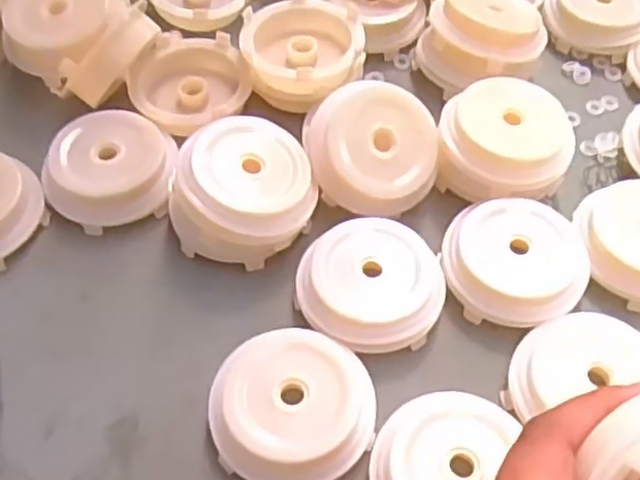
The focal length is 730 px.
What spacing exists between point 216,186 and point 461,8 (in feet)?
0.512

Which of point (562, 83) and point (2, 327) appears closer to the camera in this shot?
point (2, 327)

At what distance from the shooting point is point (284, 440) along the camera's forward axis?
245 millimetres

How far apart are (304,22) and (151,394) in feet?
0.625

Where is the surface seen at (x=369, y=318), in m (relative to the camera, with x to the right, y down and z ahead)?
(0.019, 0.030, 0.275)

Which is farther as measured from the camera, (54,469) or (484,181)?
(484,181)

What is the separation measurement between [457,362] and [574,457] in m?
0.092

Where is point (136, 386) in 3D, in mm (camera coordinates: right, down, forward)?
(-69, 56, 278)

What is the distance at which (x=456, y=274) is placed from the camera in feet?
0.949

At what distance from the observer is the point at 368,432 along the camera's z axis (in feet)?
0.846

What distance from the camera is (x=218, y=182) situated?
0.940ft

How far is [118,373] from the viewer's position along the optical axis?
281 millimetres

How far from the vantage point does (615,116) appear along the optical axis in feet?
1.180

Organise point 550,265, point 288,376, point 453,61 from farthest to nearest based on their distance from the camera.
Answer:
point 453,61 > point 550,265 > point 288,376

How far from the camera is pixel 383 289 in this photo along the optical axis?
28.2 cm

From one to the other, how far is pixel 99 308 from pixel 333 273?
3.82 inches

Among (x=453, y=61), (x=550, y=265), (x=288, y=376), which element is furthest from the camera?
(x=453, y=61)

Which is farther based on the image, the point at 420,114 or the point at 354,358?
the point at 420,114

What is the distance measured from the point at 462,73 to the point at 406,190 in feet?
0.264

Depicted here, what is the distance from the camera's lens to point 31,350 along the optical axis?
0.286 meters

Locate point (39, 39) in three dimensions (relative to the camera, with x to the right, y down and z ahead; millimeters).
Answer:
(-127, -91, 336)

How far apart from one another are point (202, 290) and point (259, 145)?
6.4 cm

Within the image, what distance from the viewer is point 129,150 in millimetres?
319
